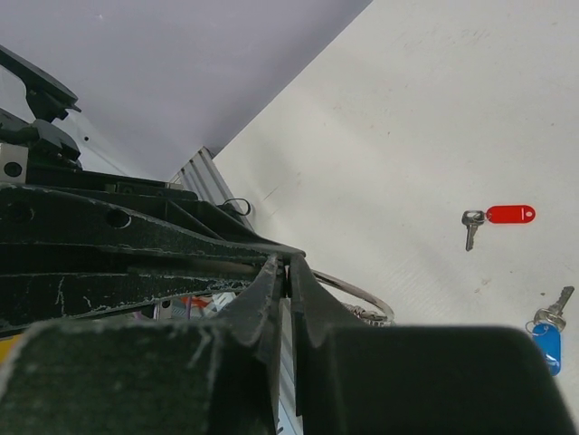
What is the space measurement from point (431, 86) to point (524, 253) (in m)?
0.298

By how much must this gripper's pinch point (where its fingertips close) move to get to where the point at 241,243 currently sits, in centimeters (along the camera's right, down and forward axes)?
(-2.1, -0.7, 1.1)

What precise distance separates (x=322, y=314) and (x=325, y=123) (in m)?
0.593

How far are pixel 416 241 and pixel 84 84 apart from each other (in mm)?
635

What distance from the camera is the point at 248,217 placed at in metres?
0.642

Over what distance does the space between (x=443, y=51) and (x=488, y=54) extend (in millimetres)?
73

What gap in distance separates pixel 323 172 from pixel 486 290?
0.304m

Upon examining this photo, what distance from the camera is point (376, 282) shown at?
0.459 m

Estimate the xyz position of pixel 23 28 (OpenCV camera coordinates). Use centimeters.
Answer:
(-42.4, -30.4, 55.5)

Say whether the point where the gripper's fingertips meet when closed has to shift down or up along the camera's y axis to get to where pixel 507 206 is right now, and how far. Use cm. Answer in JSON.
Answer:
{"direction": "up", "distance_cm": 3.4}

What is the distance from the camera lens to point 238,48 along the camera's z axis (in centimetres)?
72.4

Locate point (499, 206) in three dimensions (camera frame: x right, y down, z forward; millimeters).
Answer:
(249, -17, 417)

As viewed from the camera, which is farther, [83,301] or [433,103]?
[433,103]

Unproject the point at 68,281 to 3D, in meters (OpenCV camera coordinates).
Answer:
(-0.086, 0.024, 0.135)

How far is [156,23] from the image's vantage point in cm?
63.0

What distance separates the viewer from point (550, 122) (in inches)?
16.81

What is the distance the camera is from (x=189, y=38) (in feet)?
2.201

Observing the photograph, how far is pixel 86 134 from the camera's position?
69.6 centimetres

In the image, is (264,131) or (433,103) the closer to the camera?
(433,103)

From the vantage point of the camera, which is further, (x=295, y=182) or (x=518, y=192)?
(x=295, y=182)

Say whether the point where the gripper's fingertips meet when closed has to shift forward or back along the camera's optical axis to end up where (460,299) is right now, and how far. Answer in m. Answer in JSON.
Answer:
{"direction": "forward", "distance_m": 0.247}

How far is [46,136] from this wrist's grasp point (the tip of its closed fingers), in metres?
0.213

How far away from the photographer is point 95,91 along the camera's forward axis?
2.144 feet

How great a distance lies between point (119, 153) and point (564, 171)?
2.528ft

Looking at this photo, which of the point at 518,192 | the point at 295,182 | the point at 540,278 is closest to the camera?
the point at 540,278

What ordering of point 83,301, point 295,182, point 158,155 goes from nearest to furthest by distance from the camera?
point 83,301 → point 295,182 → point 158,155

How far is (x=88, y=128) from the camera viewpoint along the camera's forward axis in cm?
69.0
